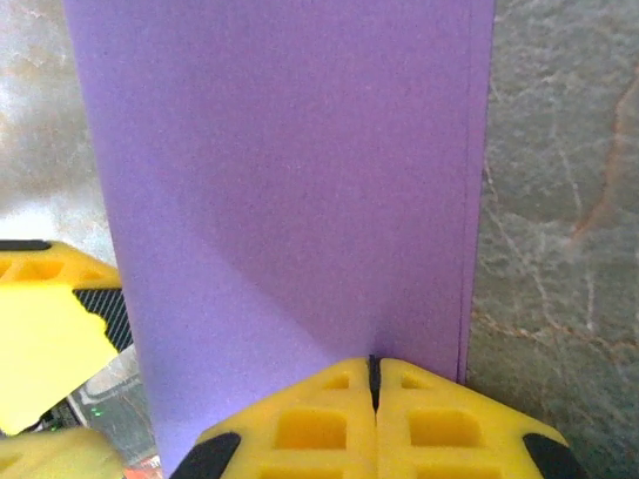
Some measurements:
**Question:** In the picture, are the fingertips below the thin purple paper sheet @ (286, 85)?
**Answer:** yes

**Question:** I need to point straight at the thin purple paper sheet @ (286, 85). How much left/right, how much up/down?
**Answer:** 1.7 centimetres to the left, 5.7 centimetres up

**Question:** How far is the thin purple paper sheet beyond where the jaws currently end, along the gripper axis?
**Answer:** 1.5 centimetres

